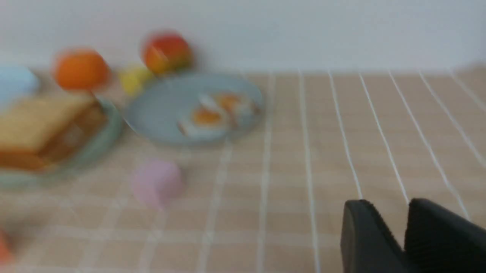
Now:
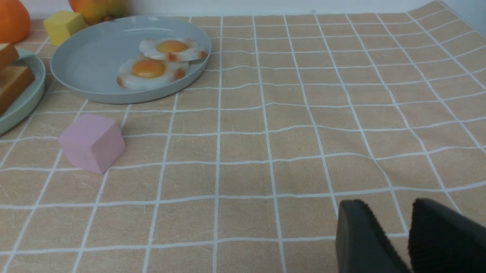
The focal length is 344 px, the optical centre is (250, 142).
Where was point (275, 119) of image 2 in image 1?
[318, 170]
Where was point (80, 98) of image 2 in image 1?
[148, 142]
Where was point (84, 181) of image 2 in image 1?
[147, 214]
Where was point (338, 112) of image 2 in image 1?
[380, 167]
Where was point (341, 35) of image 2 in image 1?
[385, 94]
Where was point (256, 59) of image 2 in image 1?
[303, 114]
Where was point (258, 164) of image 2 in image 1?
[301, 210]
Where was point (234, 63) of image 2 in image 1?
[282, 117]
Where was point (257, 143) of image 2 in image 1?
[301, 190]
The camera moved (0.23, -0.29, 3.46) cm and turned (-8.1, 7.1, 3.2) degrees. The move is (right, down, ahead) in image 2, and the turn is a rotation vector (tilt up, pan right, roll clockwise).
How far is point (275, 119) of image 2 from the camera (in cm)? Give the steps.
Match in image 1: (318, 170)
Lens distortion: small
With the camera's turn undone = (318, 170) rotated by (8.1, -7.1, -3.2) degrees = (275, 119)
Shift in x = 275 − 275 = 0 px, too small to triangulate
Depth ≈ 35.1 cm
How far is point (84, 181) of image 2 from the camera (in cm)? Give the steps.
Match in image 1: (147, 214)
Lens distortion: small
With the camera's turn undone = (147, 214) rotated by (8.1, -7.1, -3.2) degrees = (104, 173)
Shift in x = 104 − 84 = 20 px
Pixels from centre = 104 − 250 = -146 px
Depth = (focal length × move right − pixels from centre × move ahead) ÷ shift = (344 × 0.23 − (-146) × 3.46) ÷ 20 = (79.12 − (-505.16)) ÷ 20 = 584.28 ÷ 20 = 29.2 cm
